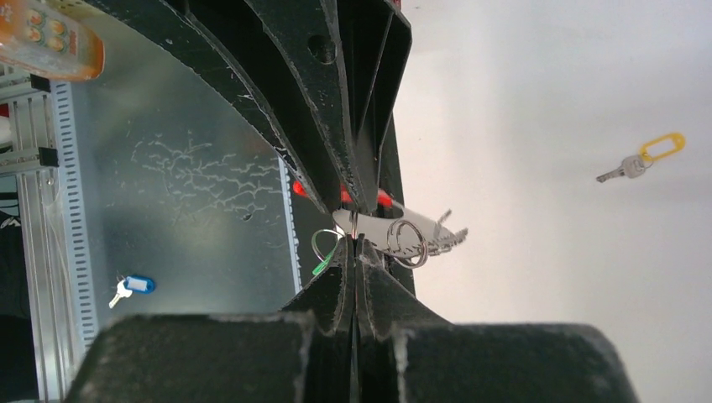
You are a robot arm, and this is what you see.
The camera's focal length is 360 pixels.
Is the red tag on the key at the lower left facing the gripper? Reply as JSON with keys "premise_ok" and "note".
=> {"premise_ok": false, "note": "The key at the lower left has a blue tag, not a red one."}
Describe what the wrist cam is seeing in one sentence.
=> A black gripper is over a cluster of metal rings and red and green items, with a scuffed grey surface holding a blue-tagged key on the left and a white surface with a yellow-tagged key on the right.
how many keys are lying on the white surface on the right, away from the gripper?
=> Just one
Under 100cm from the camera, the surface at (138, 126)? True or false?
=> true
